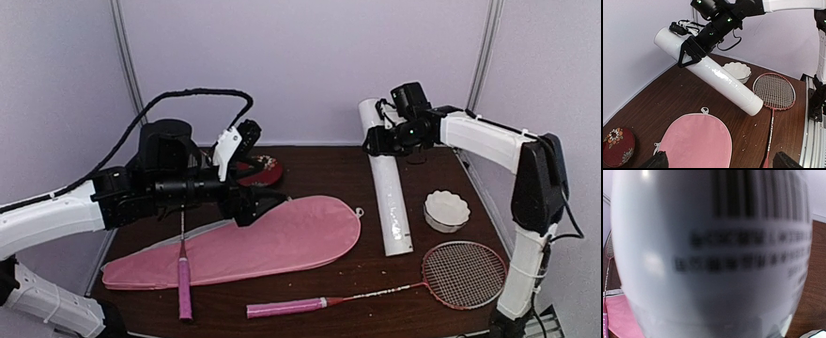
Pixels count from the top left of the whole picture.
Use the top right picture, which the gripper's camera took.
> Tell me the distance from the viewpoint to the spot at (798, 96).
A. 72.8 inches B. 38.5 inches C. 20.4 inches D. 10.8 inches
C.
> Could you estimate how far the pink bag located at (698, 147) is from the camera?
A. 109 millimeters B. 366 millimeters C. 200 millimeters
B.
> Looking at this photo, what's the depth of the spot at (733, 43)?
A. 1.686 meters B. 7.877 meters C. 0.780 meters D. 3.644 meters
C.
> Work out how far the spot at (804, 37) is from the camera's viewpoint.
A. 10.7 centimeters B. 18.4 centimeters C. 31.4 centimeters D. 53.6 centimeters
D.
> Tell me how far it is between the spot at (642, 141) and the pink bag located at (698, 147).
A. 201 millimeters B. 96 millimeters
A.
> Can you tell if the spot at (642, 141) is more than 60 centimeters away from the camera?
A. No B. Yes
A.
